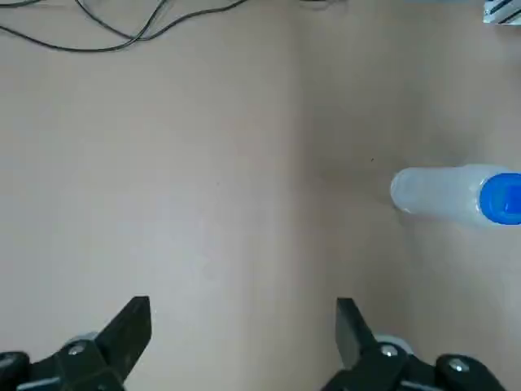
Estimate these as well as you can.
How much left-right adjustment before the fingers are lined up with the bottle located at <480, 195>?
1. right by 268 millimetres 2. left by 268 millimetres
1
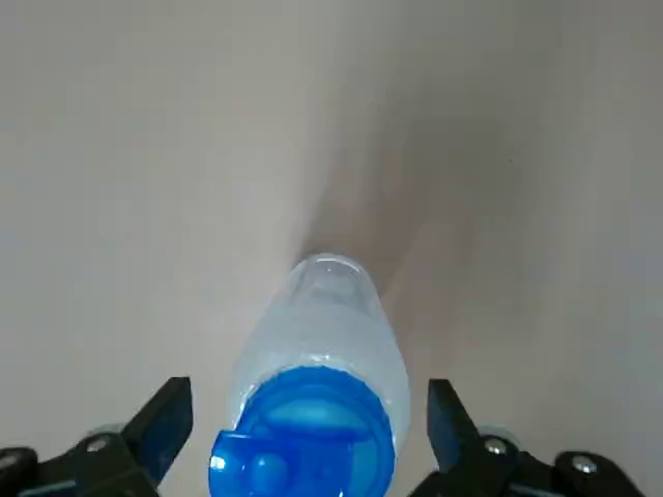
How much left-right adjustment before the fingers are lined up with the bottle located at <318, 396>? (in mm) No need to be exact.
right by 3 millimetres
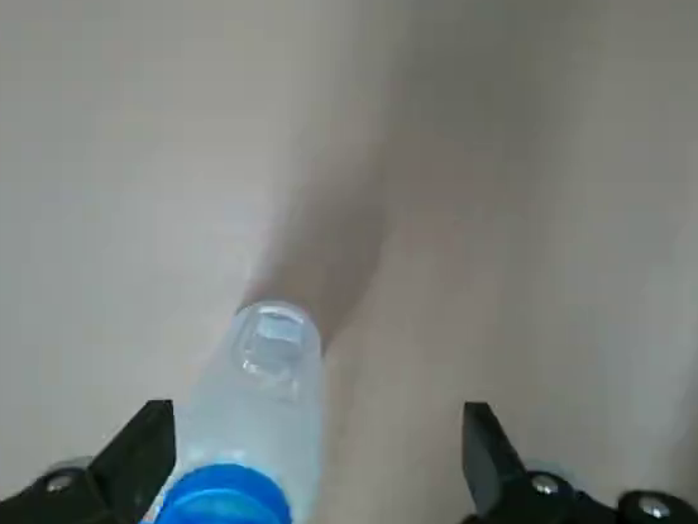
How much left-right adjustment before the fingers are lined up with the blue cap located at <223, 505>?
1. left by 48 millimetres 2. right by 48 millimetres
1
